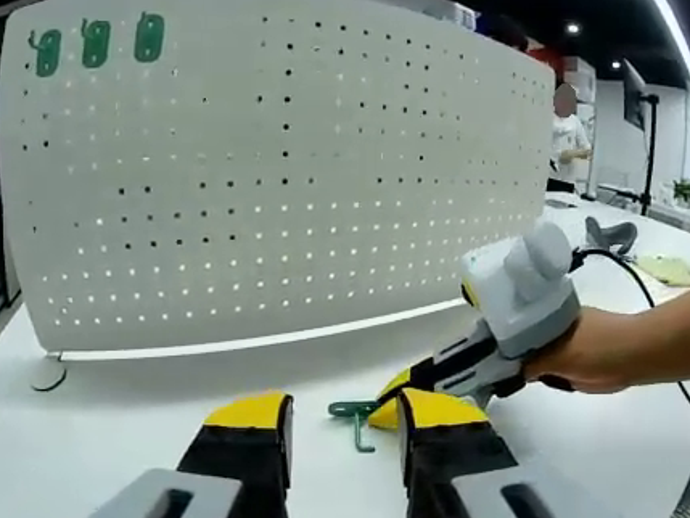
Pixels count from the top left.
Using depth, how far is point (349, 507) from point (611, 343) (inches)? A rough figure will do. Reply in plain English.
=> Point (611, 343) lies at a distance from point (349, 507) of about 8 in.
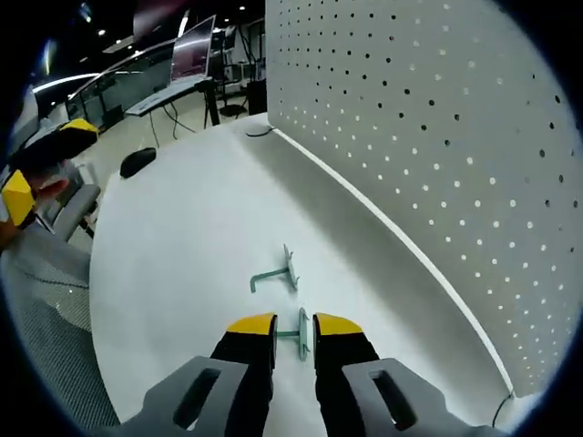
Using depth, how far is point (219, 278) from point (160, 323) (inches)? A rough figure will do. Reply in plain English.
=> Point (160, 323) lies at a distance from point (219, 278) of about 3 in.
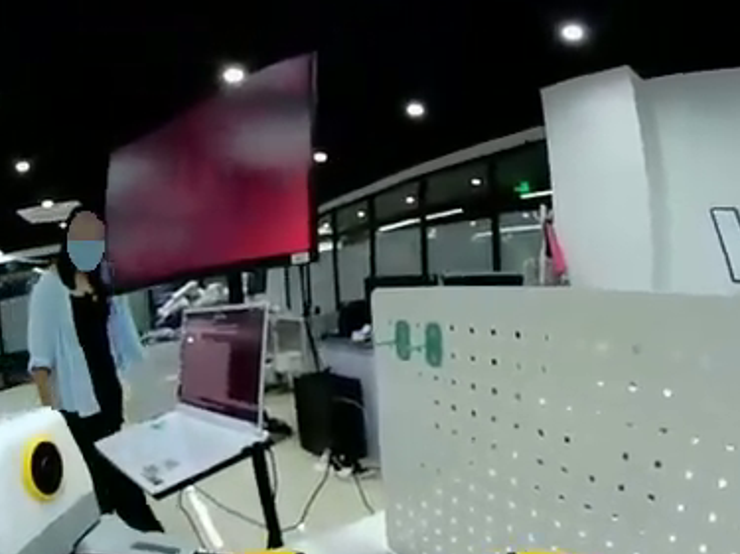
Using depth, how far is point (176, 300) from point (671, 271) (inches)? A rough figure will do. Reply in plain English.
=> Point (671, 271) lies at a distance from point (176, 300) of about 184 in.
